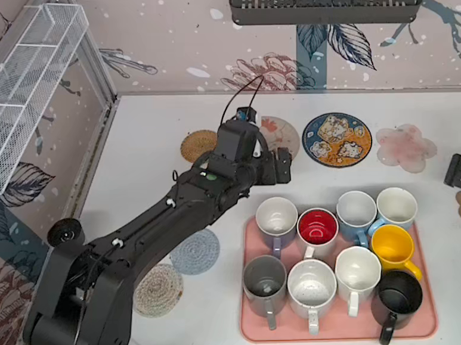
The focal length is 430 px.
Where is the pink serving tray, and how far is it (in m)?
(379, 288), 0.781 m
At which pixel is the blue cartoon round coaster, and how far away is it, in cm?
(340, 139), 113.0 cm
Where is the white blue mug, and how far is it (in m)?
(396, 206), 0.926 m
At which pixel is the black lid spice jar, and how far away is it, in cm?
(61, 233), 83.4 cm
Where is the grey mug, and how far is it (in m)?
(264, 277), 0.864 m
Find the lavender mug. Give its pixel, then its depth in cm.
(277, 218), 94.7 cm
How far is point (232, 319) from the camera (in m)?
0.84
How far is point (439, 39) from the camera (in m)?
1.15
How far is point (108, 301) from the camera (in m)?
0.44
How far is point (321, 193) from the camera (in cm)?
102.6
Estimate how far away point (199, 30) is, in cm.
112.9
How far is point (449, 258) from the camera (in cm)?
90.9
